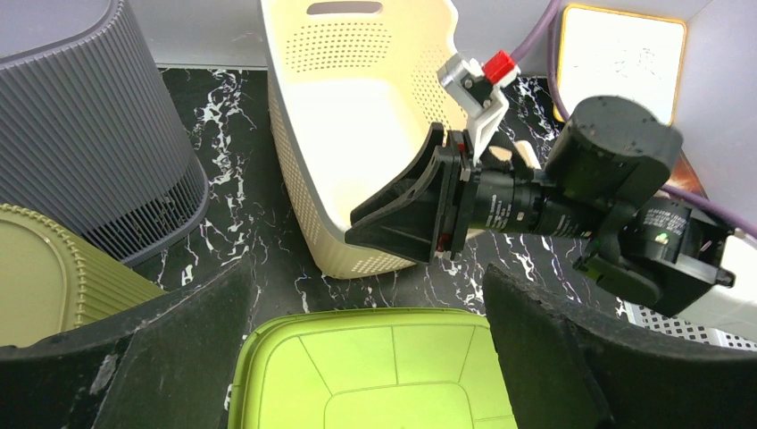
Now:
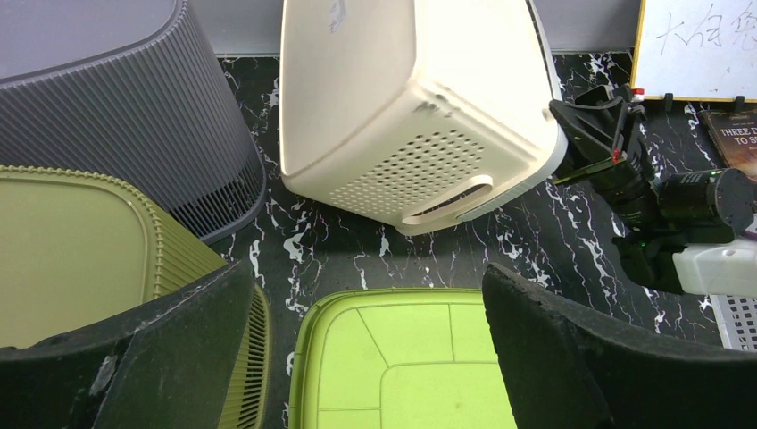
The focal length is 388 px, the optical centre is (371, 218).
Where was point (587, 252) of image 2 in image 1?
[520, 266]
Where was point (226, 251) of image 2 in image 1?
[155, 278]
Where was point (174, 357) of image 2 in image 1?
on the gripper
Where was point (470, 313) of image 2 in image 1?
[412, 334]
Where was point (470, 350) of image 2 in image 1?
[414, 372]
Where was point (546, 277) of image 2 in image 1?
[484, 292]
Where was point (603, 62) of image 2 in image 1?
[530, 85]
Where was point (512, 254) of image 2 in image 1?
[452, 271]
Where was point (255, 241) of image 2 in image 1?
[188, 266]
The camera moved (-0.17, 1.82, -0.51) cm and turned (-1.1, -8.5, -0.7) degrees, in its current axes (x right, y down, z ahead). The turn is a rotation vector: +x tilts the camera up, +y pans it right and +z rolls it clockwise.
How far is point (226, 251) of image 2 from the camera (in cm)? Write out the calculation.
In image 1: (155, 278)
Lens distortion: small
Corrected for the turn = (155, 278) rotated by (1.1, 8.5, 0.7) degrees = (225, 265)
Disparity in y = 265 - 251 = 14 px
Pixels from centre = 265 - 218 = 47 px
Depth = (focal length · move down - pixels from centre · move ahead) / disparity = (388 · 1.82 - 47 · (-0.51)) / 14 = (706.16 - (-23.97)) / 14 = 730.13 / 14 = 52.2 cm
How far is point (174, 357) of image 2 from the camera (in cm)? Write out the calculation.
In image 1: it moves with the camera, so can't triangulate
Depth by eye ≈ 8.7 cm
